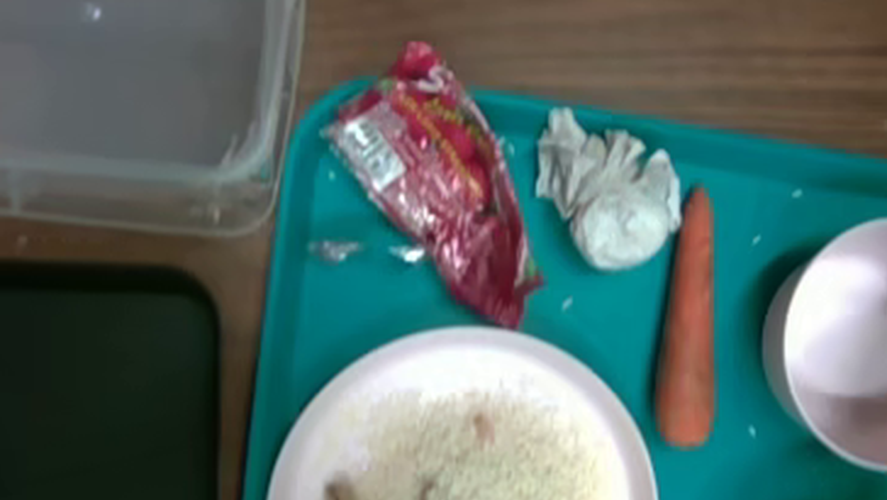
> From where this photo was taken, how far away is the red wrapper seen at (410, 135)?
approx. 370 millimeters
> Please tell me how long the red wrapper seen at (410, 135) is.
approx. 118 millimeters
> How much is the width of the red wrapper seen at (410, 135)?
approx. 58 millimeters
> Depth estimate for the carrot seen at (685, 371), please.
approx. 384 millimeters
